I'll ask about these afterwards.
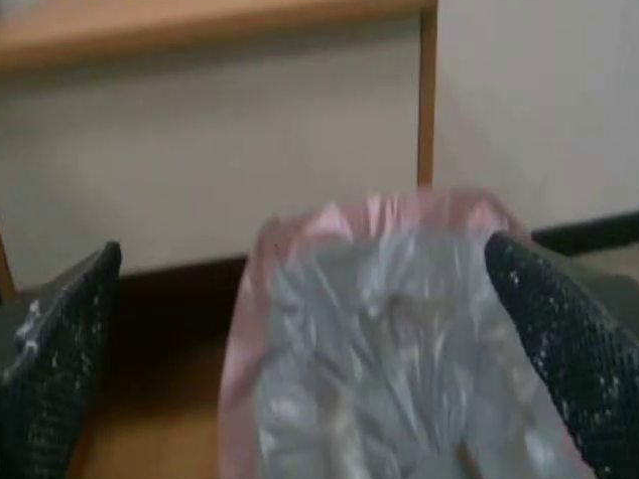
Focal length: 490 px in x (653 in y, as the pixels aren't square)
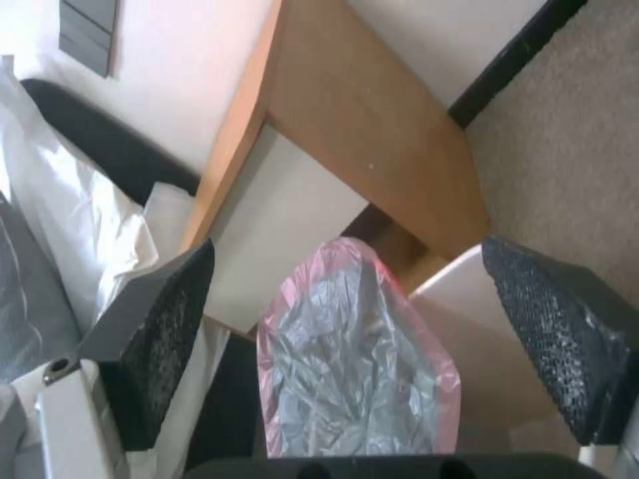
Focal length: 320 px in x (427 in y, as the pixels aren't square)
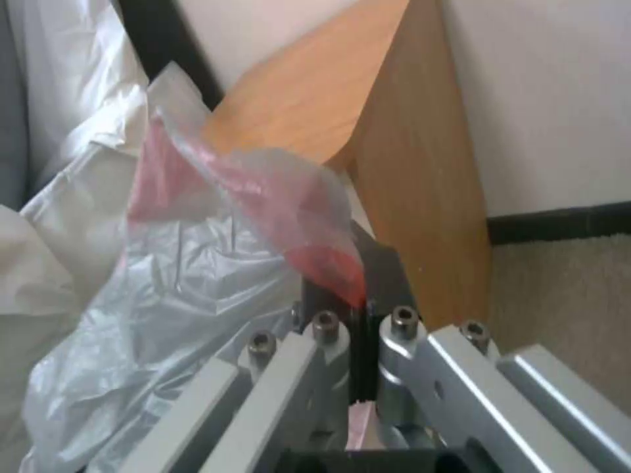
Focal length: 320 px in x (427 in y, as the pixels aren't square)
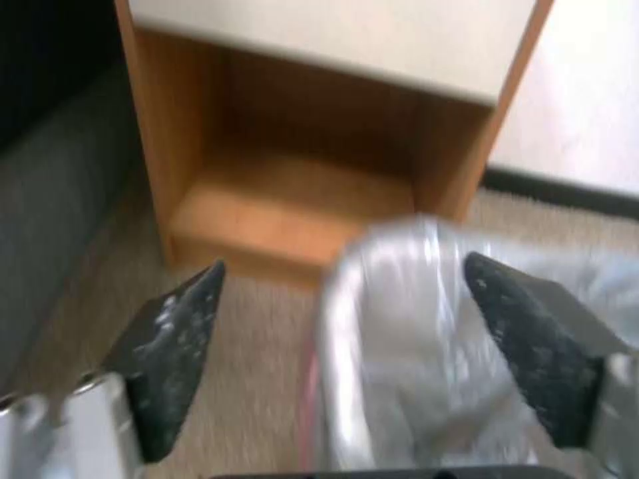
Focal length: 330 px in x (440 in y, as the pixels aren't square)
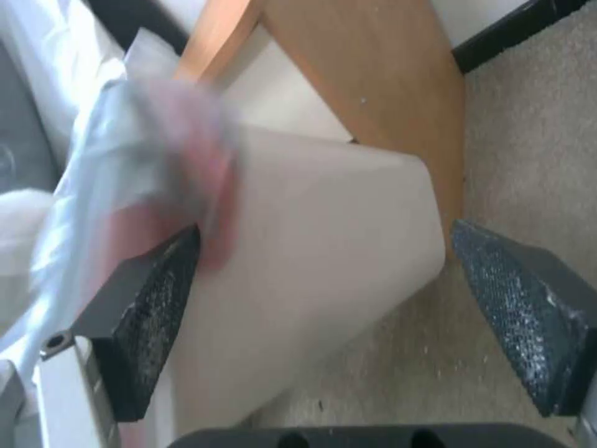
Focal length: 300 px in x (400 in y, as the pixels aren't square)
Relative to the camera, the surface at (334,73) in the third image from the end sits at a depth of 36.4 cm.
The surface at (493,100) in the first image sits 81.5 cm from the camera.
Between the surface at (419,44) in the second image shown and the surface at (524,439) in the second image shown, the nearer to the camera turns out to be the surface at (524,439) in the second image shown.
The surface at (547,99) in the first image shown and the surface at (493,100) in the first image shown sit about 9.3 cm from each other.
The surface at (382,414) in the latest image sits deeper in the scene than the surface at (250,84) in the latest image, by 18.5 cm.
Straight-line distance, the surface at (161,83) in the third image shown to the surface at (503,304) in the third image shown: 73.2 cm.
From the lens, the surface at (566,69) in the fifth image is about 49.1 cm away.
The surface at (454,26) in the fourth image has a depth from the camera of 30.1 cm.
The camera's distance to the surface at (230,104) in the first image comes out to 40.1 cm.
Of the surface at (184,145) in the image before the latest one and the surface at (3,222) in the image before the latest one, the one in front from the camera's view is the surface at (3,222) in the image before the latest one.
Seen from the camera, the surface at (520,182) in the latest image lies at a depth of 48.1 cm.
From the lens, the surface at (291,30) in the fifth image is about 29.8 cm away.
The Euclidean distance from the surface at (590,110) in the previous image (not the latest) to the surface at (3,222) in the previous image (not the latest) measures 95.7 cm.
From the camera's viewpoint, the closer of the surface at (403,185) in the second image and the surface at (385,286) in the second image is the surface at (385,286) in the second image.
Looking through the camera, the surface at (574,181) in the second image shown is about 48.2 cm away.
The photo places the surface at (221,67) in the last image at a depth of 31.0 cm.
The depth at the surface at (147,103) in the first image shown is 38.7 cm.
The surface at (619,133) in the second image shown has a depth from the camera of 45.0 cm.
